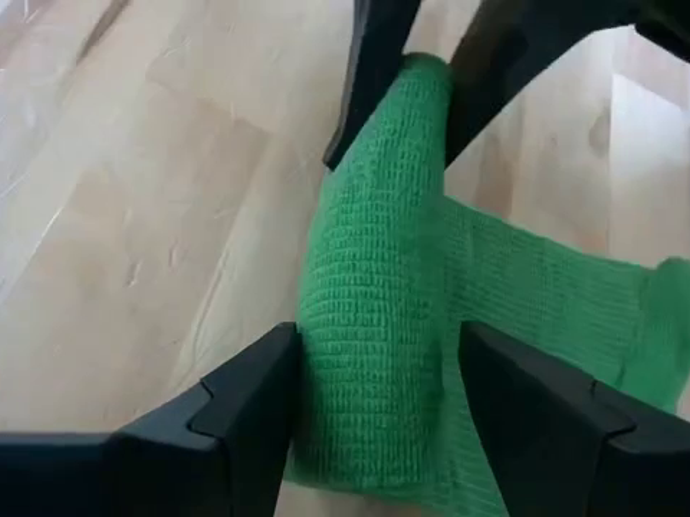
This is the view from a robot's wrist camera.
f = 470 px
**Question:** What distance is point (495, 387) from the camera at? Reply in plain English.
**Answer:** I'd say 3.4 inches.

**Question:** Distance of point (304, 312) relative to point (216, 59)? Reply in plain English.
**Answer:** Just about 3.8 inches.

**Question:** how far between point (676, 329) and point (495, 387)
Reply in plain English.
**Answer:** Best guess: 5.2 inches.

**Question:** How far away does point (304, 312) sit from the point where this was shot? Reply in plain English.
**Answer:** Roughly 4.1 inches.

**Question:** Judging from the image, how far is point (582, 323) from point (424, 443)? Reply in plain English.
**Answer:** Roughly 3.8 inches.

